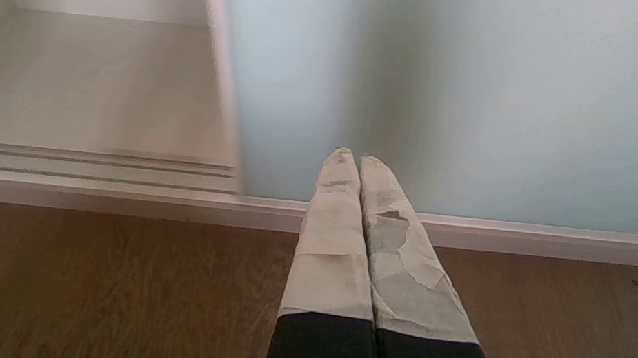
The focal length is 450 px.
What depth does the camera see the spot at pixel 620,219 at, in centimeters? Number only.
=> 81.6
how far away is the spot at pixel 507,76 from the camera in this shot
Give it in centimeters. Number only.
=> 60.3
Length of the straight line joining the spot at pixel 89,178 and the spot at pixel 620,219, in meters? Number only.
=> 0.996
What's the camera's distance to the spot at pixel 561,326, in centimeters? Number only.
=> 79.6
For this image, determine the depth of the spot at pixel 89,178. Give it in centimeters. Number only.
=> 83.6
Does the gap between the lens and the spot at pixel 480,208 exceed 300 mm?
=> yes
